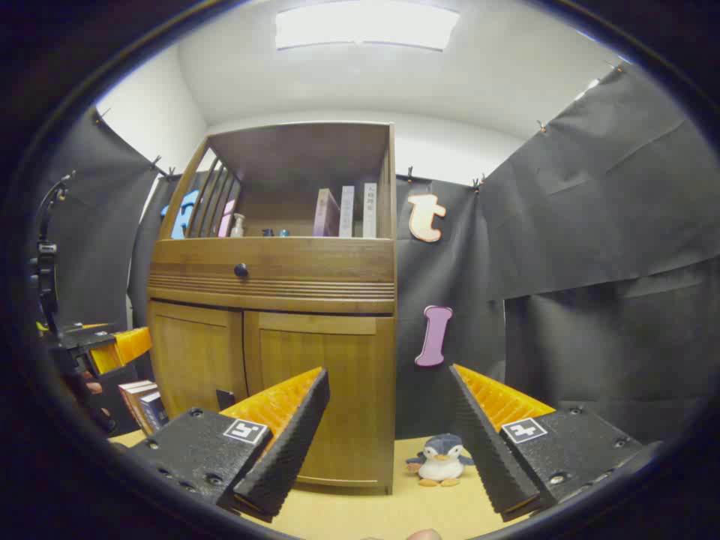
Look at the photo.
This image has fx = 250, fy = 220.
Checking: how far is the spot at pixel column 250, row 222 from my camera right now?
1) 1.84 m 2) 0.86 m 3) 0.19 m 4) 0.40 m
2) 0.86 m
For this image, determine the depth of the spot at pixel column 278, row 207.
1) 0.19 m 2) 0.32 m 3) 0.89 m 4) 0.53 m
3) 0.89 m
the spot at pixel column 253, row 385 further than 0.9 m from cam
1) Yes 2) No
2) No
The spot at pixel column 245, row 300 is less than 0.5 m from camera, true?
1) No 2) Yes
2) Yes
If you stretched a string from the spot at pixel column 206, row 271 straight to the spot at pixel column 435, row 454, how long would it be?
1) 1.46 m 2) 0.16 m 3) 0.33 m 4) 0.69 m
4) 0.69 m
